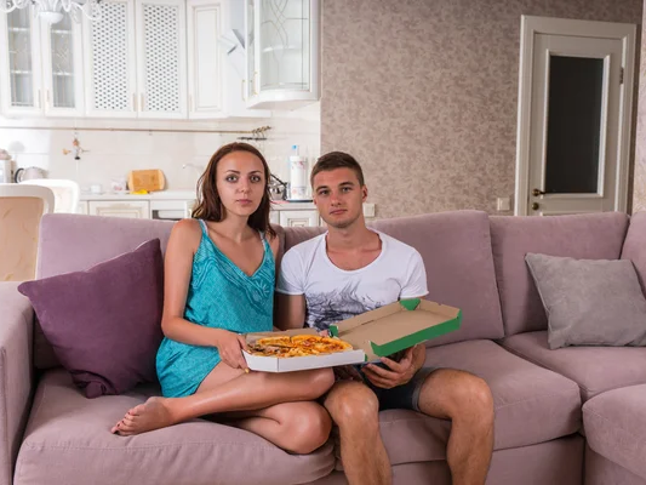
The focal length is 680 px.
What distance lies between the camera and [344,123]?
4237 mm

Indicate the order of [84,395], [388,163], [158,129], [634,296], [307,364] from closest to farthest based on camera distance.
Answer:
[307,364] → [84,395] → [634,296] → [388,163] → [158,129]

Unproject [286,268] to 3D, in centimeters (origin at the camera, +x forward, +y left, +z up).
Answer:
(208, 11, -8)

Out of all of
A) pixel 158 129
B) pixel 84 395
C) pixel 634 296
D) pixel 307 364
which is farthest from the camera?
pixel 158 129

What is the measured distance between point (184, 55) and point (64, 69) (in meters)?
0.93

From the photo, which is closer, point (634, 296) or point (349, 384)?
point (349, 384)

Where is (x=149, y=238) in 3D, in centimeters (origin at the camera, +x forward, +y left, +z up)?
(221, 56, 1)

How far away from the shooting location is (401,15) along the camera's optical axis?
4.27 metres

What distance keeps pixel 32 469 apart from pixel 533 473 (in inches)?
53.5

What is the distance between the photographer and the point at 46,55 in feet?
17.2

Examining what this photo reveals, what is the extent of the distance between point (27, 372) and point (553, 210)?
12.3 ft

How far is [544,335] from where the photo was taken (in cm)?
253

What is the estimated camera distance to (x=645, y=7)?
2.98 meters

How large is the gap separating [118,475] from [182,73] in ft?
14.3

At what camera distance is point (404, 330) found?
1735 millimetres

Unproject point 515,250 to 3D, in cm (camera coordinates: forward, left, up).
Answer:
(261, -74, -3)

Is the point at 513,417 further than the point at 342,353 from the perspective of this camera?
Yes

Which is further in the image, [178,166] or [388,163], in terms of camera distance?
[178,166]

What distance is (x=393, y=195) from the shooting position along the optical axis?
438 centimetres

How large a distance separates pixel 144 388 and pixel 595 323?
5.01 ft

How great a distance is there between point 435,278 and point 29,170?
4.12m

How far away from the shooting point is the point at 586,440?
2.05m

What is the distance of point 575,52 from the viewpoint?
465cm
